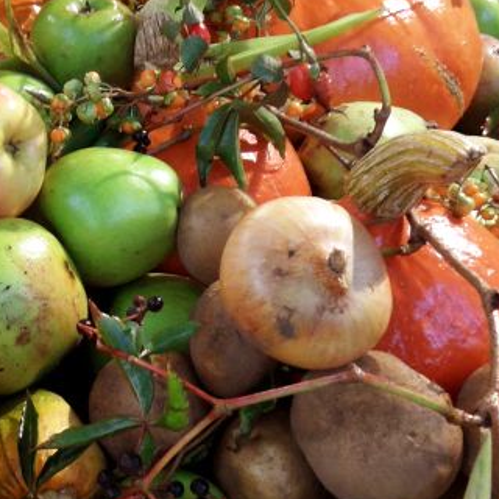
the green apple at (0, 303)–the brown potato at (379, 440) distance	19.9 cm
